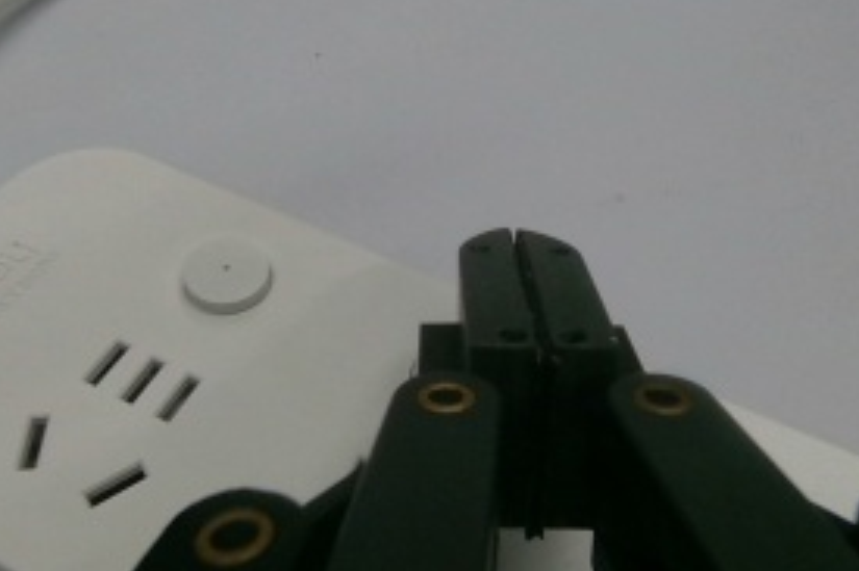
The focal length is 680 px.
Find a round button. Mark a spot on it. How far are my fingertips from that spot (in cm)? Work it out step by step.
Where the fingertips would meet: at (501, 298), depth ≈ 11.4 cm
Round button: at (226, 273), depth ≈ 11.2 cm
Ahead = object depth − fingertip depth = 11.2 − 11.4 = -0.2 cm
Right of the fingertips ≈ -4.6 cm
Down from the fingertips ≈ -0.4 cm
Straight-line distance = √(ahead² + right² + down²) = √((-0.2)² + (-4.6)² + (-0.4)²) = 4.6 cm
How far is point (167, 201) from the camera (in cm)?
12.2
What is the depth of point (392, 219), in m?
0.168
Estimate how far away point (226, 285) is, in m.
0.110
